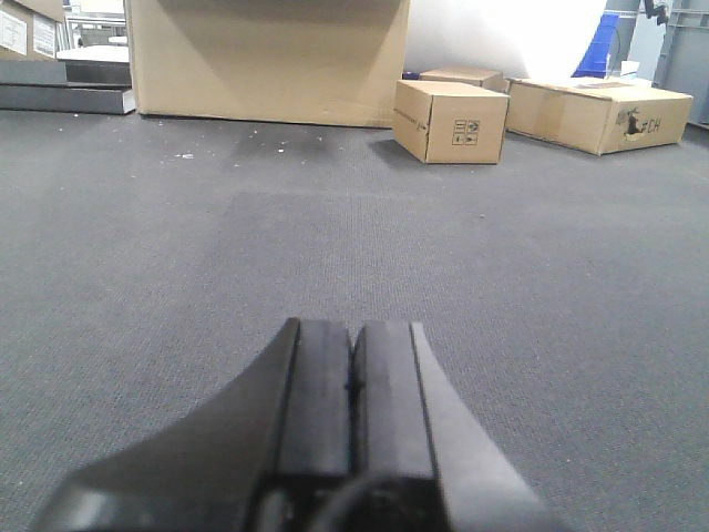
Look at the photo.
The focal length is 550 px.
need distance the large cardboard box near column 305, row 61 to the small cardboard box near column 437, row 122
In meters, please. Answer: 0.29
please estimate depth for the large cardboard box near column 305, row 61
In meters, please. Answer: 0.91
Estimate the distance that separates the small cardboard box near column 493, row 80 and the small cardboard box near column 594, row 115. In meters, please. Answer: 0.20
